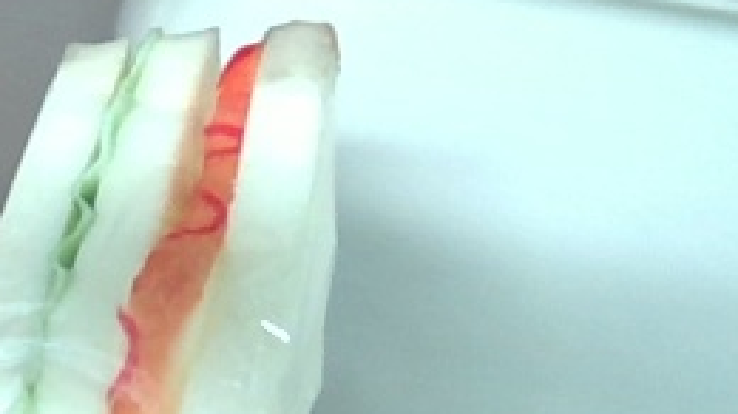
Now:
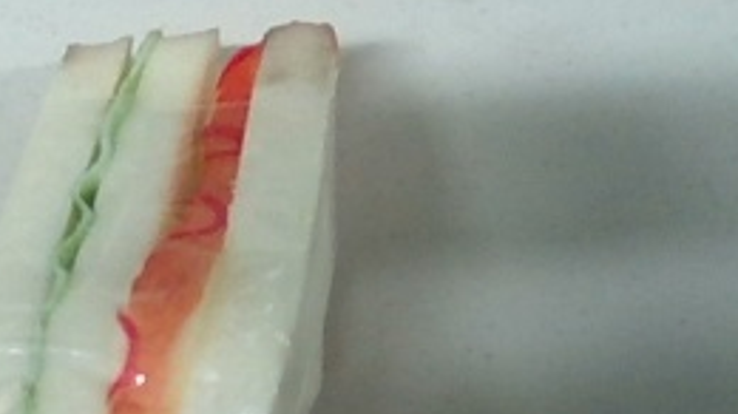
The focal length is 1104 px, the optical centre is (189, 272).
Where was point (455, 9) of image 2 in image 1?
out of view
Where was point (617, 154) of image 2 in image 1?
out of view
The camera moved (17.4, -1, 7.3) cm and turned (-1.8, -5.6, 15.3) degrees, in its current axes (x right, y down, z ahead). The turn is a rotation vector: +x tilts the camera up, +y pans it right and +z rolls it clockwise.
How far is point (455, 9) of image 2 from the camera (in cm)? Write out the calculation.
Match in image 1: out of view, so can't triangulate
Depth ≈ 20.2 cm
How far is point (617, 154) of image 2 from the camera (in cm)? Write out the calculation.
Match in image 1: out of view, so can't triangulate
Depth ≈ 20.5 cm
